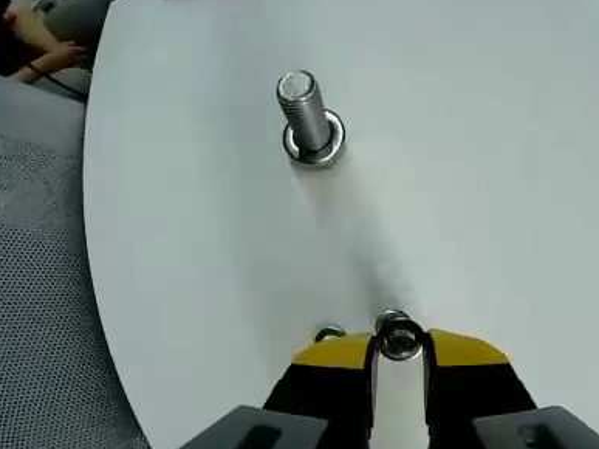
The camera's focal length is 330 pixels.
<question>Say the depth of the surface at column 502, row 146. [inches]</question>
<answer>Looks like 6.9 in.</answer>
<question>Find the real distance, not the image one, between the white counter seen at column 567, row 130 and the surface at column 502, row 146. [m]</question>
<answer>Close to 0.061 m.</answer>
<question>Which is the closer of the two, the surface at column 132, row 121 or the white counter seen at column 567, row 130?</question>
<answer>The white counter seen at column 567, row 130, it seems.</answer>
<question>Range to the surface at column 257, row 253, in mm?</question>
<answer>The surface at column 257, row 253 sits about 197 mm away.</answer>
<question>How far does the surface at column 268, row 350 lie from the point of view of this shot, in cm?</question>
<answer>It's roughly 18.4 cm from the lens.</answer>
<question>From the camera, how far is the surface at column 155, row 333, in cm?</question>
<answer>The surface at column 155, row 333 sits about 20.2 cm away.</answer>
